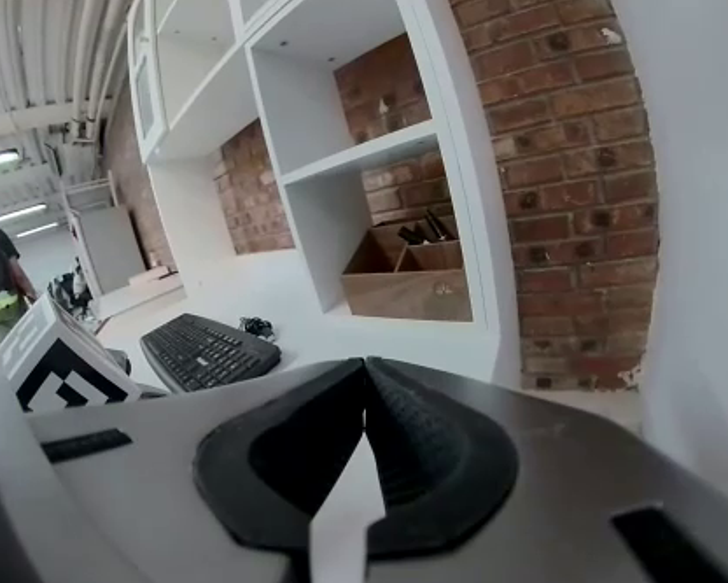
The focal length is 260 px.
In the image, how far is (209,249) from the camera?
94.1cm

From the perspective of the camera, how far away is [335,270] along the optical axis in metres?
0.491

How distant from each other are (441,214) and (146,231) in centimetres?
272.3

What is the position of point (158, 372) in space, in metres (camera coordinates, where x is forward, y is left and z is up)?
(0.403, 0.354, -0.157)

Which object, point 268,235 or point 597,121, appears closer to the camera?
point 597,121

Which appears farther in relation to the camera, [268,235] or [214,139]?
[268,235]

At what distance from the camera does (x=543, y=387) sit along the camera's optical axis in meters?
0.655

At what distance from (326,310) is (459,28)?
629mm

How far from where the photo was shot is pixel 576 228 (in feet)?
1.451

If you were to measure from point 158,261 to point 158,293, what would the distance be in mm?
1080

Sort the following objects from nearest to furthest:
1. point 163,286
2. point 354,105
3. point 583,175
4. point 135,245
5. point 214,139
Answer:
1. point 583,175
2. point 354,105
3. point 214,139
4. point 163,286
5. point 135,245

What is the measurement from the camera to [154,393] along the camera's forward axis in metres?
0.217

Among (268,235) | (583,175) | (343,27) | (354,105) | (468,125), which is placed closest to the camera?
(468,125)

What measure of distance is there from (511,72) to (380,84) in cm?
29.8

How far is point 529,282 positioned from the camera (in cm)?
54.9

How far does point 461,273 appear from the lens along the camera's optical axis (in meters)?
0.301

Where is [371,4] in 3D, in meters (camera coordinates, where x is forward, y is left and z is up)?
(0.252, -0.012, 0.426)

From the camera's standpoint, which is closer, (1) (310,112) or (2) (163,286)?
(1) (310,112)

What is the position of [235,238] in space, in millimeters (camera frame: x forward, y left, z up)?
(1123, 590, 222)

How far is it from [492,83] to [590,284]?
1.554 feet

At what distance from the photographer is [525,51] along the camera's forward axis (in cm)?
32.2

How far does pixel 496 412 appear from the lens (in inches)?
2.81

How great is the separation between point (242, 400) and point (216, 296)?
2.648 feet
